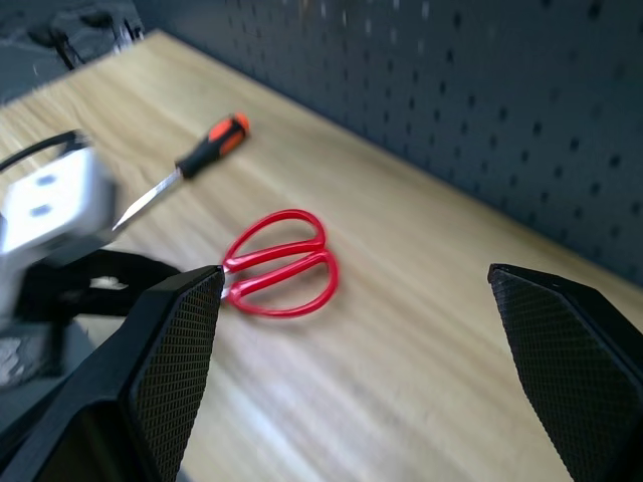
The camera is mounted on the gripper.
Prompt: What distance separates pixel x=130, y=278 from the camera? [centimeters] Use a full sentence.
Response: The depth of pixel x=130, y=278 is 25.4 centimeters.

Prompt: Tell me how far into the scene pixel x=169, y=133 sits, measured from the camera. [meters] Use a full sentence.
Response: The camera is separated from pixel x=169, y=133 by 0.429 meters.

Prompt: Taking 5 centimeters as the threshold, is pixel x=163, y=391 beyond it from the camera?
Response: yes

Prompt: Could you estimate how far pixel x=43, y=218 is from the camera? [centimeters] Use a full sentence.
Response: From where the picture was taken, pixel x=43, y=218 is about 16.5 centimeters away.

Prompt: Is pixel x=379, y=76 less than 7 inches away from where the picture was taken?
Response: no

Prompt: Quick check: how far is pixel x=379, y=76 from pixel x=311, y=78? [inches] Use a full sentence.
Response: The distance separating pixel x=379, y=76 and pixel x=311, y=78 is roughly 3.6 inches.

